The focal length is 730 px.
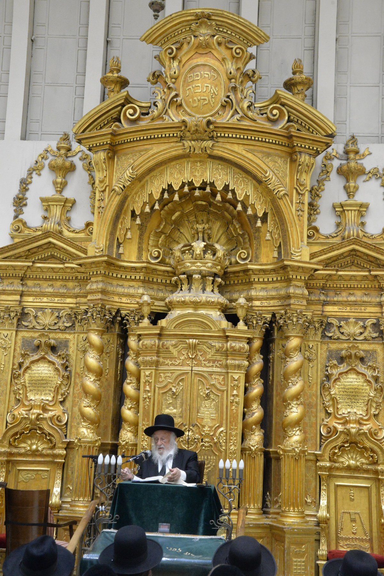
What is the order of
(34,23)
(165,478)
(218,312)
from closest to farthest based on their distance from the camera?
(165,478) → (218,312) → (34,23)

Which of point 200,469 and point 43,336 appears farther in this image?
point 43,336

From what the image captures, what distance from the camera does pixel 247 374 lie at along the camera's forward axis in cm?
1076

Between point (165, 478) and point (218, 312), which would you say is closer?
point (165, 478)

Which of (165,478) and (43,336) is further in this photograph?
(43,336)

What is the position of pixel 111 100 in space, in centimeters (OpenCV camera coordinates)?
(-124, -287, 1123)

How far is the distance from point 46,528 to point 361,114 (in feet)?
26.6

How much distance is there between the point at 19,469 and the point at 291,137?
21.1 feet

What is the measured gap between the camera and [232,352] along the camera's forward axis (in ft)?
34.4

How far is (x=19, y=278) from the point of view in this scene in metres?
11.5

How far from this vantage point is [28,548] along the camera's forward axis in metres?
4.34

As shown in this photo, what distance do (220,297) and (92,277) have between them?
1.96 metres

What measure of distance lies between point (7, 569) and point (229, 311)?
7.16 meters

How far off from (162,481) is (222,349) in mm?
3380

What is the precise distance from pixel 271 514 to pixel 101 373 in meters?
3.19

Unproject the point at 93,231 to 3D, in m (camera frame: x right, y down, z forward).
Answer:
(-1.51, -0.87, 11.22)

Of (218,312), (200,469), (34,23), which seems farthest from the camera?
(34,23)

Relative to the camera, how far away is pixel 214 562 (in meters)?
5.08

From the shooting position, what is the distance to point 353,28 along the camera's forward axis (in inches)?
491

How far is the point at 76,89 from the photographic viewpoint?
12727 mm

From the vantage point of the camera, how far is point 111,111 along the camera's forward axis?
11336 mm

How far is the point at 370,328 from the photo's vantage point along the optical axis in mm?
11000

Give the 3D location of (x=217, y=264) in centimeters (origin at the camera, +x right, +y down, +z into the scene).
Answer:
(38, -36, 1107)
